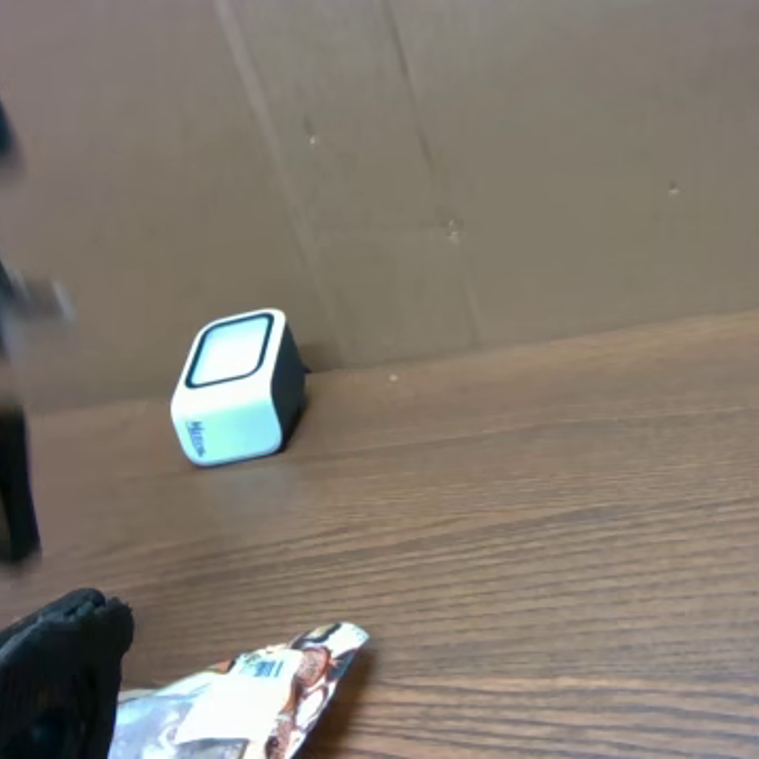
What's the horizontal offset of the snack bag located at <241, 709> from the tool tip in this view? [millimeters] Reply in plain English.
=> The left-right offset of the snack bag located at <241, 709> with respect to the end effector is 101mm left.
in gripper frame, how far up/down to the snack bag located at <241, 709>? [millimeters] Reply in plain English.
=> The gripper's vertical error to the snack bag located at <241, 709>, expressed in its own frame, is 177mm down.
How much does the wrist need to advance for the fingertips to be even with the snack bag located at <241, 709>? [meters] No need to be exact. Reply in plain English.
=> Along where the gripper points, the separation between its tips and the snack bag located at <241, 709> is 0.13m.
